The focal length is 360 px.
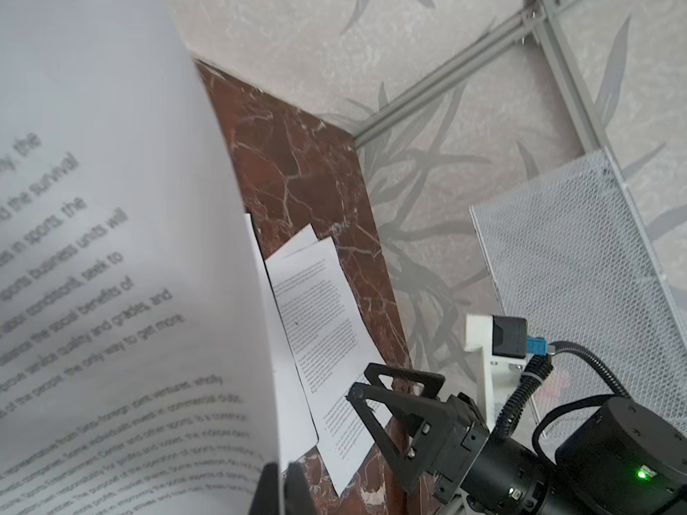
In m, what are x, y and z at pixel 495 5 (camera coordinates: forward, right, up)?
(0.662, 0.236, 0.381)

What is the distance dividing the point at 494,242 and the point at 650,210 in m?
0.21

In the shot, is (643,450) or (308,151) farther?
(308,151)

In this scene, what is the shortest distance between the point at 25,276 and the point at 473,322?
1.038 feet

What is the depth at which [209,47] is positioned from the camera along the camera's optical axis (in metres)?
0.53

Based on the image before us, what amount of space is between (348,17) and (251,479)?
0.63m

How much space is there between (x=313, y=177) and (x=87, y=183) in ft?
1.95

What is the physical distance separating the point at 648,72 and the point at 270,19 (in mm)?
554

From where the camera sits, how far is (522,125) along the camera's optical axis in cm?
71.0

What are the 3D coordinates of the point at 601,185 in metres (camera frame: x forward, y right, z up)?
(0.612, 0.368, 0.096)

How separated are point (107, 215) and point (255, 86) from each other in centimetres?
59.6

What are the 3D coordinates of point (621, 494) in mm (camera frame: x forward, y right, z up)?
(268, 180, -148)

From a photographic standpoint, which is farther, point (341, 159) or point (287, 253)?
point (341, 159)

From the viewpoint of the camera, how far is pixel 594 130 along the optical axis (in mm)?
627

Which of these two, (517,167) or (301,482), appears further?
(517,167)

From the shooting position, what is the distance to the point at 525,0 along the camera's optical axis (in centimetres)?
67.4

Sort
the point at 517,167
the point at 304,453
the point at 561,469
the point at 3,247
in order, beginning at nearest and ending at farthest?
the point at 3,247, the point at 561,469, the point at 304,453, the point at 517,167

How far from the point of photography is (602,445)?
0.28 metres

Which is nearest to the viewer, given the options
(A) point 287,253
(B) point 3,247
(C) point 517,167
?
(B) point 3,247

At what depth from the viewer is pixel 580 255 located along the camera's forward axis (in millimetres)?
648

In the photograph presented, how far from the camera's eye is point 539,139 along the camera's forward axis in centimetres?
69.6

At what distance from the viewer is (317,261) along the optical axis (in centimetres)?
58.7

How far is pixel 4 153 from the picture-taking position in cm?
6.6
